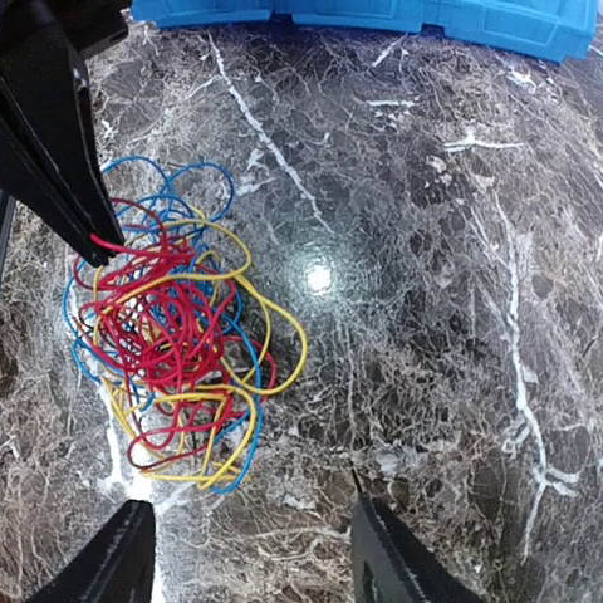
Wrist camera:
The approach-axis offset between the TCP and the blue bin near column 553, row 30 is 0.287 metres.
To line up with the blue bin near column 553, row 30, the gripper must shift right.
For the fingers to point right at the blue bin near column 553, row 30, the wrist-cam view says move up.
